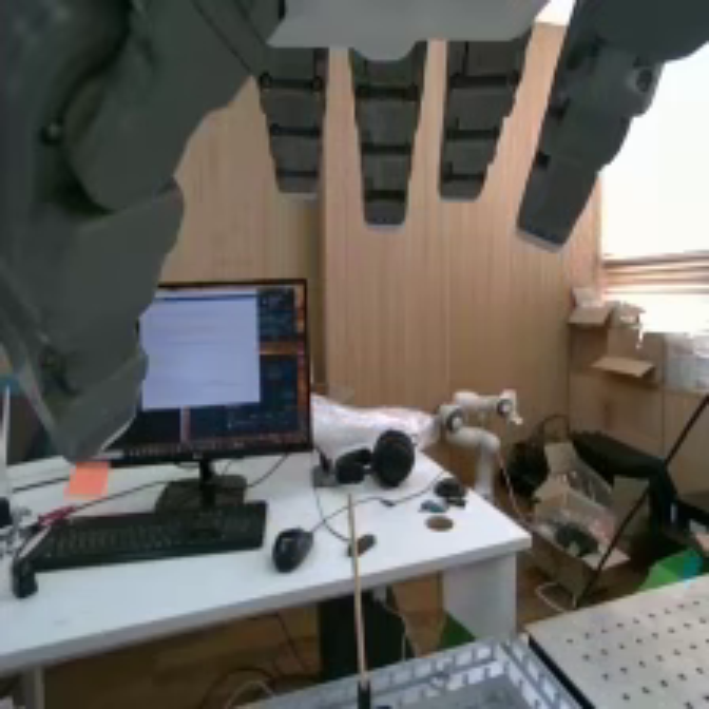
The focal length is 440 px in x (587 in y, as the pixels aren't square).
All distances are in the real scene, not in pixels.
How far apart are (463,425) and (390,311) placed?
2.404 feet

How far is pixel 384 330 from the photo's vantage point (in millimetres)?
2716

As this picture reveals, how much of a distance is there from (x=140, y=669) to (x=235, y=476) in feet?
3.288

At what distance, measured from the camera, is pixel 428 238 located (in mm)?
2796

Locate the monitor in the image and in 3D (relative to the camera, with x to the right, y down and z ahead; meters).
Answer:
(207,356), at (-0.358, 0.005, 1.024)

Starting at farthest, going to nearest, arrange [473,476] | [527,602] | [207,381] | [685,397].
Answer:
[473,476] → [685,397] → [527,602] → [207,381]

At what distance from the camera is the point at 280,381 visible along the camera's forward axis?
1.046 metres

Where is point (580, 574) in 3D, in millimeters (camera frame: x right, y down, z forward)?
(988, 742, 1917)

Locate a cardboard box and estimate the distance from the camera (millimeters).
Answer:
[574,520], 2087 millimeters

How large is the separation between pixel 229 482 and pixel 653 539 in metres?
2.073

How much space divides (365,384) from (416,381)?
347mm

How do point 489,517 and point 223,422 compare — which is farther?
point 223,422

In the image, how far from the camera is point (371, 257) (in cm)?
267.1

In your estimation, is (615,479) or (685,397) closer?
(615,479)

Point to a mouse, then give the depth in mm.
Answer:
(292,549), 768 mm

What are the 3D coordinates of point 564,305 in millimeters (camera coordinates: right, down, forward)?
(1526, -268, 3198)

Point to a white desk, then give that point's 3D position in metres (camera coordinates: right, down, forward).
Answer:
(207, 599), at (-0.243, 0.298, 0.692)

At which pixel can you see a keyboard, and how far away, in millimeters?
(150, 539), 837 millimeters

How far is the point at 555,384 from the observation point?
320.1cm

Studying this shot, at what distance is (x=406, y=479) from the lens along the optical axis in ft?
3.678

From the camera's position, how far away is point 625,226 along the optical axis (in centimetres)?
313.4

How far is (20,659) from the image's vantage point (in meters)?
0.598
